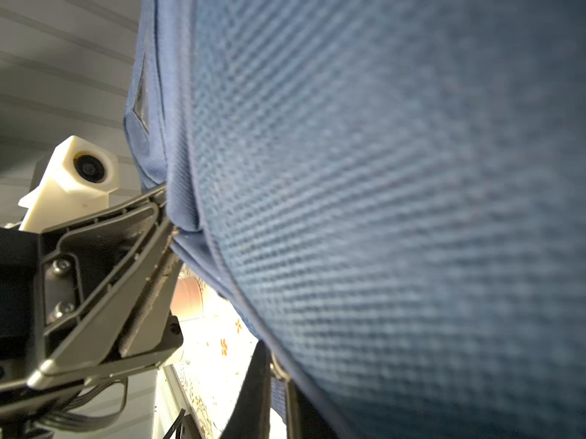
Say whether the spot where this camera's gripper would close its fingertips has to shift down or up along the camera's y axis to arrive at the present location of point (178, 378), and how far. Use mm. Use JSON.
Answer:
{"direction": "down", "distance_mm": 201}

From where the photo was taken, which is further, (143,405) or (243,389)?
(143,405)

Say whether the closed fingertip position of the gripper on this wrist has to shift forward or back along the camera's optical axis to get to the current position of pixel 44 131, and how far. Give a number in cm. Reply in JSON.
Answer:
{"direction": "forward", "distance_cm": 27.0}

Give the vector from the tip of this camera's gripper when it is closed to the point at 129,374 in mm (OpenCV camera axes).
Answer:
(-81, 28, 32)

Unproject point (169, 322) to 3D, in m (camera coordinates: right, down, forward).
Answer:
(-0.073, 0.057, 0.144)

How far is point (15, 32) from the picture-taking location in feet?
1.09

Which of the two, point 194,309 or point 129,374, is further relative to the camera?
point 194,309

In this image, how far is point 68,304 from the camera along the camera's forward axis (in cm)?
10.2

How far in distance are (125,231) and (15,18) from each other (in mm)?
474

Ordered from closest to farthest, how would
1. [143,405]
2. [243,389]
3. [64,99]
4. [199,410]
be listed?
[243,389] < [199,410] < [64,99] < [143,405]

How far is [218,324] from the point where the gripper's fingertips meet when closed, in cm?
23.4

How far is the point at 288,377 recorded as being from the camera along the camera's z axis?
0.07 m

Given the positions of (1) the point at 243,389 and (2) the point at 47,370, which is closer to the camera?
(1) the point at 243,389

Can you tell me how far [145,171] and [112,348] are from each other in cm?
8.1

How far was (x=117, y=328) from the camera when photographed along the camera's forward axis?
0.340 feet

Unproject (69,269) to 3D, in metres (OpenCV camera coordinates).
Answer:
(-0.106, 0.022, 0.112)

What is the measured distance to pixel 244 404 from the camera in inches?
2.53

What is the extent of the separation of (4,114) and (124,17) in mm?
241

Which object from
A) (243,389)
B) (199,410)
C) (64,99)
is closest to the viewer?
(243,389)

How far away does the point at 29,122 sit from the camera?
35.4 cm

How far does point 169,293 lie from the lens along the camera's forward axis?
0.12 m

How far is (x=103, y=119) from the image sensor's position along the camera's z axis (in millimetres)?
410

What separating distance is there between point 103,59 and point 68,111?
104 millimetres

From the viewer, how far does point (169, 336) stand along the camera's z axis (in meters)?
0.14

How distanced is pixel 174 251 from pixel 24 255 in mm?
69

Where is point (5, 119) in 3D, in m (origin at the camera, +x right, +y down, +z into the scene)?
(-0.423, -0.138, 0.338)

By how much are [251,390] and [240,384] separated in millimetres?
220
